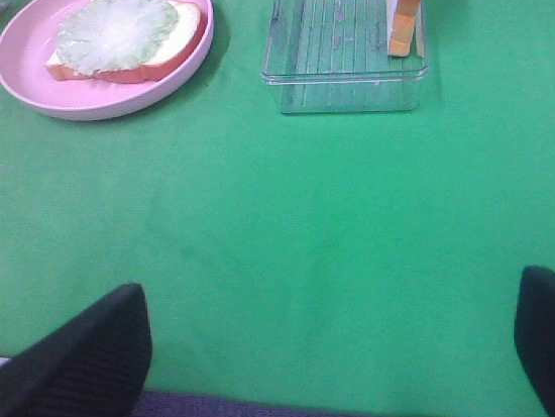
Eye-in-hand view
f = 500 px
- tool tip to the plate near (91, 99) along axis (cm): 35.7
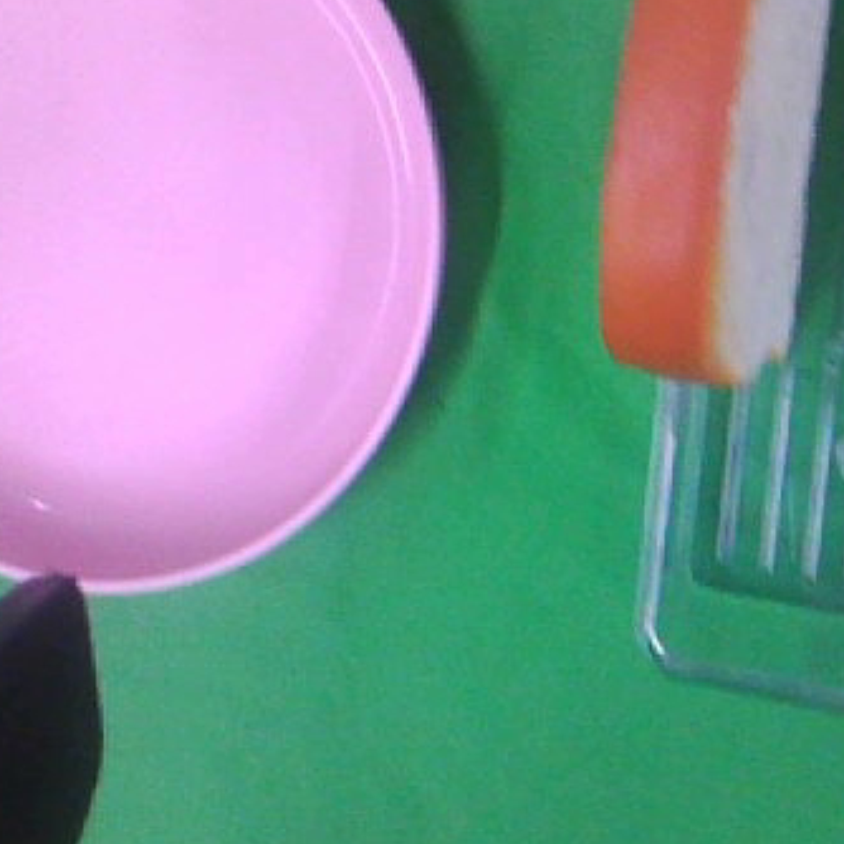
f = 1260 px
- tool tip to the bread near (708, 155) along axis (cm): 11.1
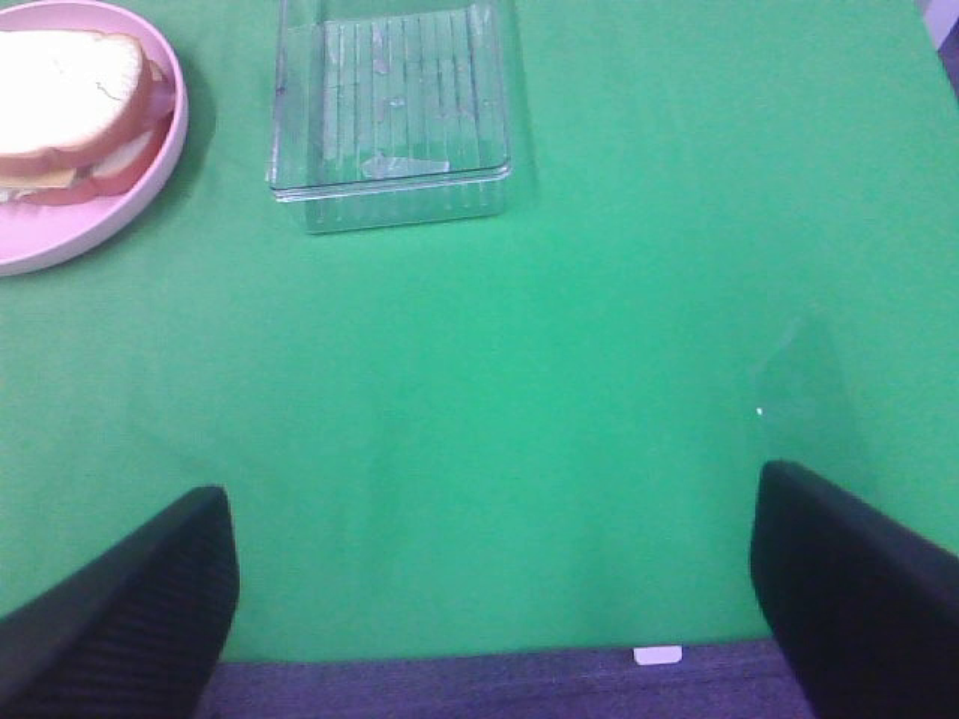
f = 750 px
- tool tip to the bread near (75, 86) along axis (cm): 38.1
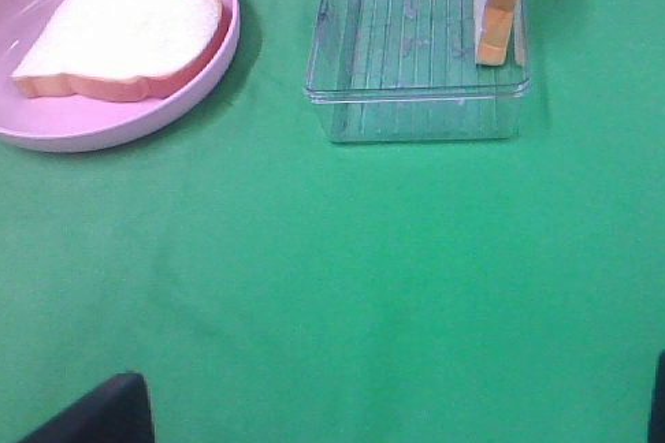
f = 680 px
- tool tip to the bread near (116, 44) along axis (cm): 37.9
